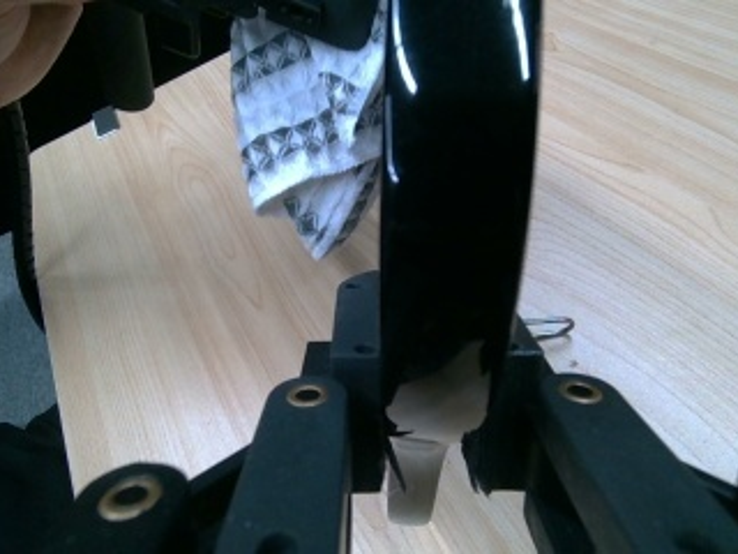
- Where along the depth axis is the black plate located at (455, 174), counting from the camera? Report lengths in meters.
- 0.055 meters
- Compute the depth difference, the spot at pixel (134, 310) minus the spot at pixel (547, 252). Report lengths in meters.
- 0.043 meters
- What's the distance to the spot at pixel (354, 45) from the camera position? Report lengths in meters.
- 0.190 meters
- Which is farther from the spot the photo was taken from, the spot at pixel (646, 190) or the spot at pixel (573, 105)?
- The spot at pixel (573, 105)
